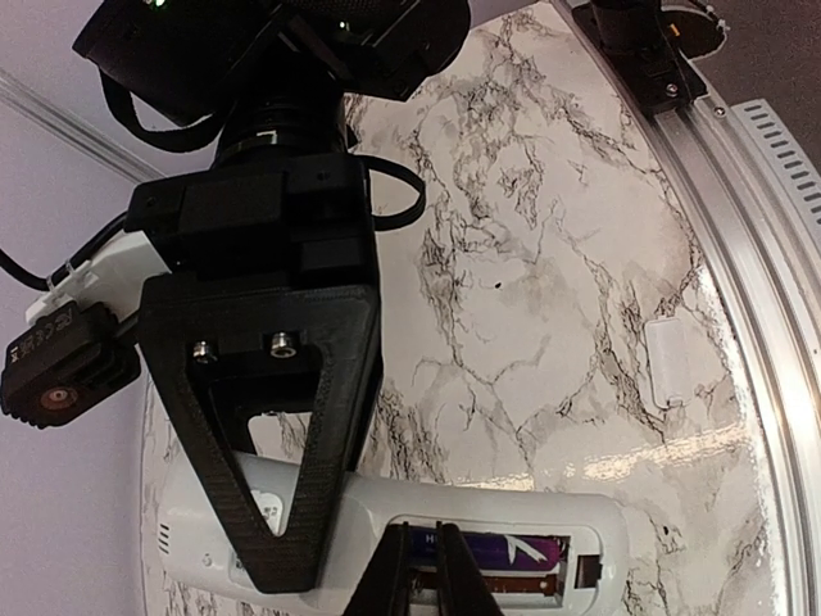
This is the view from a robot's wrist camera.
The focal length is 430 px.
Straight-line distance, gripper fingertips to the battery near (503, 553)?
21 mm
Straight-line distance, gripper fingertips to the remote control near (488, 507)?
20 mm
